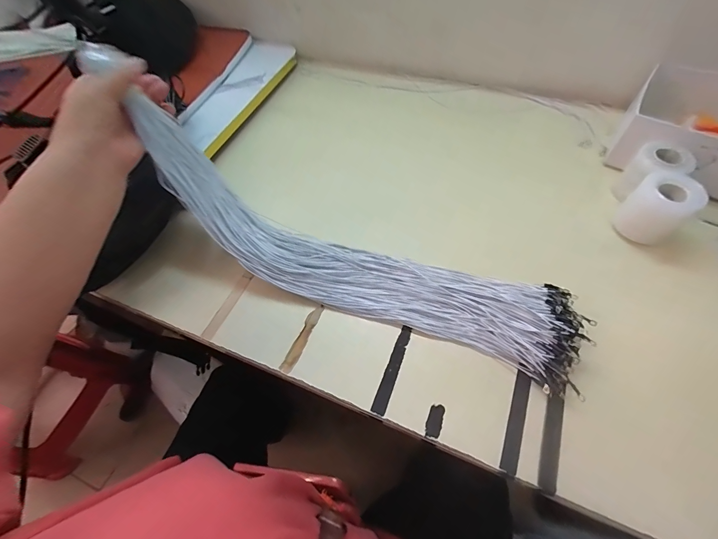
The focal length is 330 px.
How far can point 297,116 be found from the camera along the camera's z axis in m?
0.609

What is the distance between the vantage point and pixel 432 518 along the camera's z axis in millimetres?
500

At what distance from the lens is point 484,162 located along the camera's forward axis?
2.350 feet

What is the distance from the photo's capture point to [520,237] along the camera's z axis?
2.426ft

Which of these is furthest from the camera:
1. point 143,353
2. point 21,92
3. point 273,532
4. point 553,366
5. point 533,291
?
point 143,353

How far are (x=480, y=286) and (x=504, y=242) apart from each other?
0.426 m

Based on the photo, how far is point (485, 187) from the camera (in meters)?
0.731

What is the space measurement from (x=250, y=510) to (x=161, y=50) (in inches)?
32.34

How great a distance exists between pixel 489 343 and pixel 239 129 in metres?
0.513

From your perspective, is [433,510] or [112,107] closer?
[112,107]

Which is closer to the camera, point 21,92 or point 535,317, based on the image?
point 535,317

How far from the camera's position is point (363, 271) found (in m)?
0.403

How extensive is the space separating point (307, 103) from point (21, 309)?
516mm

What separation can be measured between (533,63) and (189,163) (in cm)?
67.0

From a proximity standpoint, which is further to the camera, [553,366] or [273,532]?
[553,366]

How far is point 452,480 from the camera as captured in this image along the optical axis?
51.5 cm

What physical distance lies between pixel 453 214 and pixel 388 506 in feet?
1.878

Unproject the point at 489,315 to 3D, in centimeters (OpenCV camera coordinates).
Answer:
(14.3, 5.0, 35.9)

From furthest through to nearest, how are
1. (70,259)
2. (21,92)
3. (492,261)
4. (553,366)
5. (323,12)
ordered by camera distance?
(492,261) → (323,12) → (21,92) → (553,366) → (70,259)

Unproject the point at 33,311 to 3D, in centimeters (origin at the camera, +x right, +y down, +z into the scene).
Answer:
(-26.7, 3.4, 26.9)

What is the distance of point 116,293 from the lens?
410 millimetres

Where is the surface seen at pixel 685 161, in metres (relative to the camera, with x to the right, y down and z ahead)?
(0.396, -0.131, 0.397)

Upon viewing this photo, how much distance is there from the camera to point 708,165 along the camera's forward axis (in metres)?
0.409
